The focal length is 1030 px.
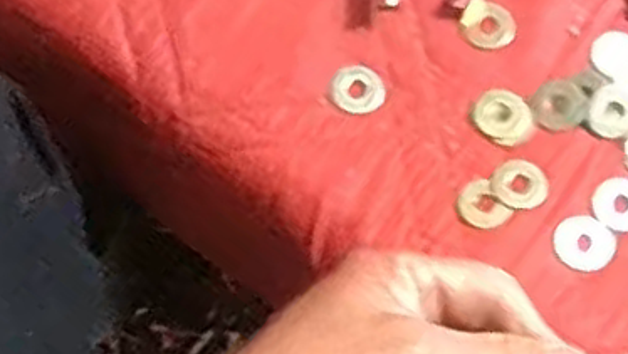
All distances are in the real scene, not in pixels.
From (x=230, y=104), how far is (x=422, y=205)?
8.9 cm

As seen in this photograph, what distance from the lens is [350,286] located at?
0.328 m

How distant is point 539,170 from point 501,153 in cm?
1.7

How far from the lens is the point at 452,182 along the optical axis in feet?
1.394

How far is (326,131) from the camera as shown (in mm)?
429

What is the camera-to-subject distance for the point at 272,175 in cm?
42.4

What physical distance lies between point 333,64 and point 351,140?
34 millimetres

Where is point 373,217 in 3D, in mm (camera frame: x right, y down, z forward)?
(24, 16, 419)

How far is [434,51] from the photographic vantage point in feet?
1.446

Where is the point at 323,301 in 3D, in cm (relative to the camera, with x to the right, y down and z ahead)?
(0.3, 3.9, 32.6)

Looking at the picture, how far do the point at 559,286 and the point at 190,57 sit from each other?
0.582 ft

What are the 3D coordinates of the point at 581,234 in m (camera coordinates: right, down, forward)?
(0.107, 0.023, 0.415)

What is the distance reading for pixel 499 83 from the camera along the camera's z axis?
0.439m

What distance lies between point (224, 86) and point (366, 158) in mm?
66

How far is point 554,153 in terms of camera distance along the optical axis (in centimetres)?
42.7

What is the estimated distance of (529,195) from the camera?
421 millimetres

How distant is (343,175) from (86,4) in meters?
0.133

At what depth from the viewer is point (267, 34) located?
439mm
